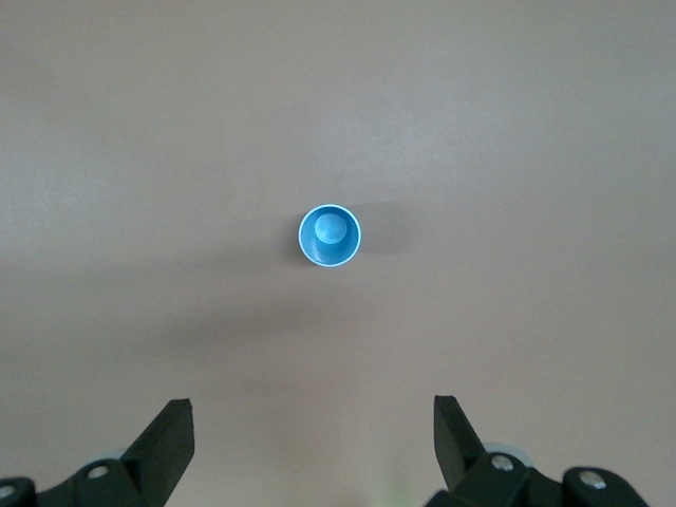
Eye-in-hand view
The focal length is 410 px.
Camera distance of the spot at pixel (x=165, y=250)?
24 inches

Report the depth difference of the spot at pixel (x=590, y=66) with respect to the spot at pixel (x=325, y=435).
-4 inches

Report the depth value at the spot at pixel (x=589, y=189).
24 inches

